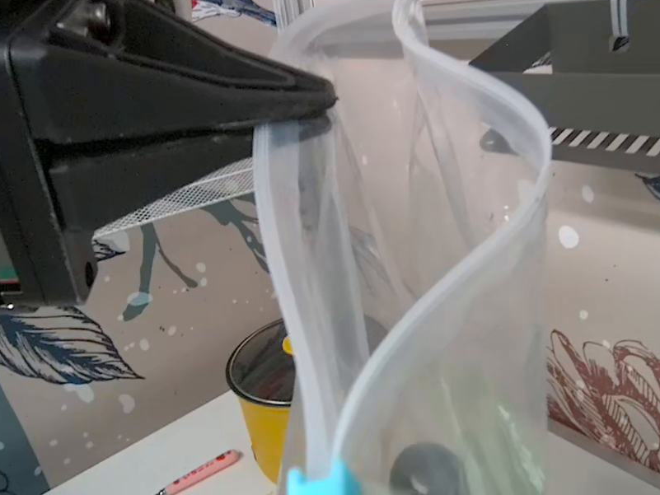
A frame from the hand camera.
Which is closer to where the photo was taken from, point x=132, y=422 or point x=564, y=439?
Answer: point x=564, y=439
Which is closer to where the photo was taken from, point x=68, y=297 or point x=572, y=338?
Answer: point x=68, y=297
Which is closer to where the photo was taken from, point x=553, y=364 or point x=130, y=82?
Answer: point x=130, y=82
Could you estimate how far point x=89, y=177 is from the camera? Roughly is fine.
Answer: 15cm
